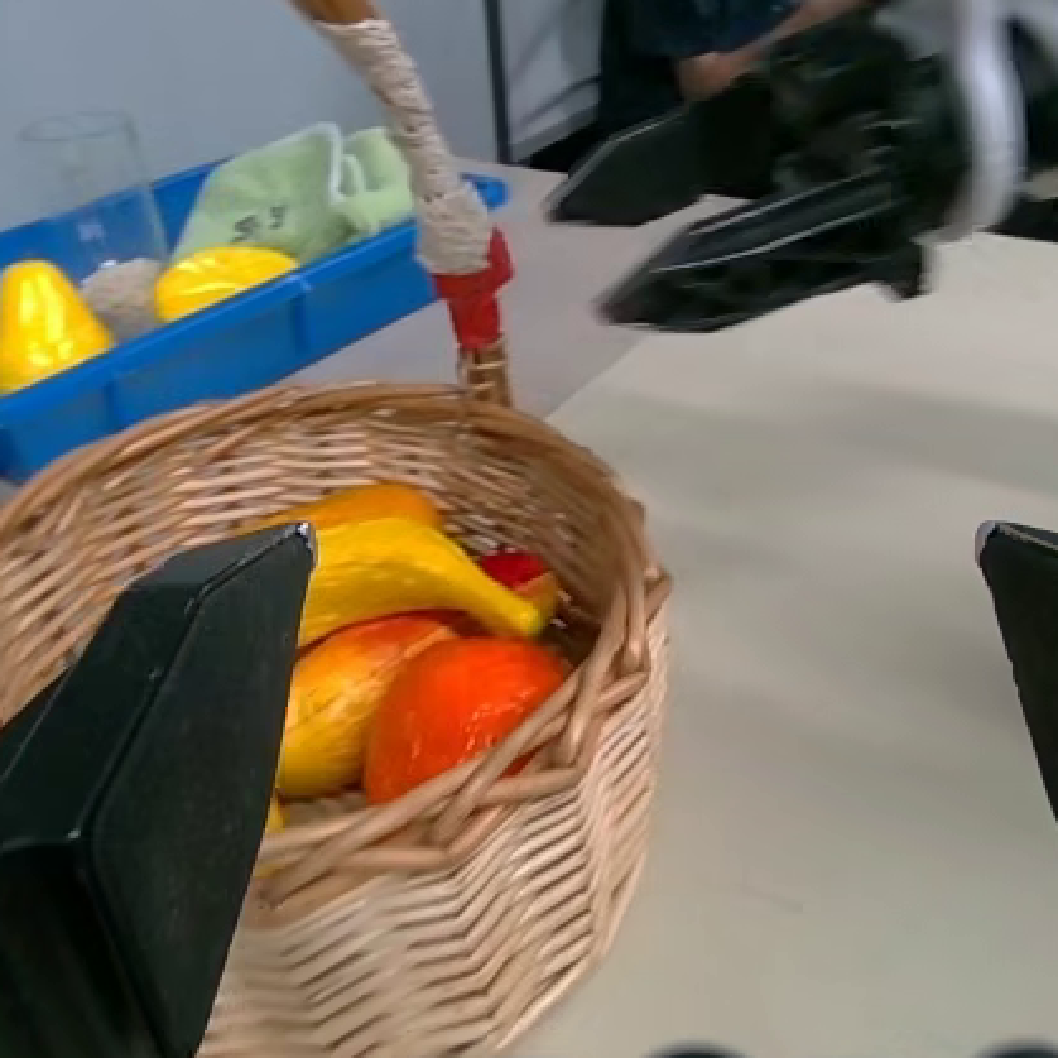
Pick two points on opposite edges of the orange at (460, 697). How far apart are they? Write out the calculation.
Actual span ≈ 5.7 cm
Edge pixels: (368, 746), (549, 652)
Span in the image = √((549 - 368)² + (746 - 652)²) = 204 px
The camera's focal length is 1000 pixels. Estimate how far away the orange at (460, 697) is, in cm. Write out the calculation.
Distance = focal length × actual span / span in the image = 1000 × 5.7 / 204 = 27.9 cm
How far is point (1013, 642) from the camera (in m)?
0.097
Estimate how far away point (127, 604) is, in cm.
7.6
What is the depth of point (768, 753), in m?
0.325
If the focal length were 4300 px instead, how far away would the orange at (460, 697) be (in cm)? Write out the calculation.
Distance = focal length × actual span / span in the image = 4300 × 5.7 / 204 = 120.1 cm
